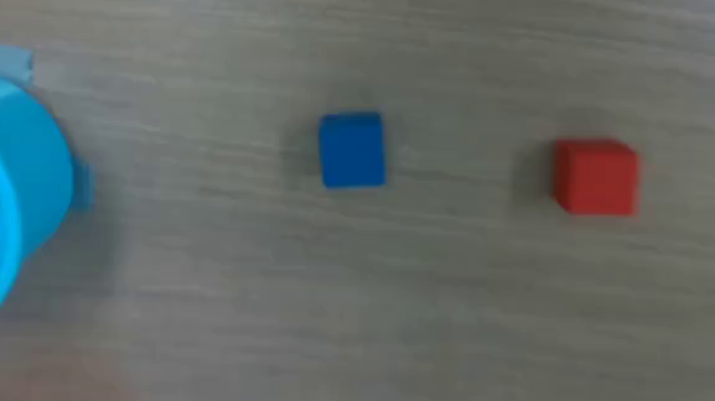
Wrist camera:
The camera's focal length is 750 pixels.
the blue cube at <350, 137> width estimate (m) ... 0.024
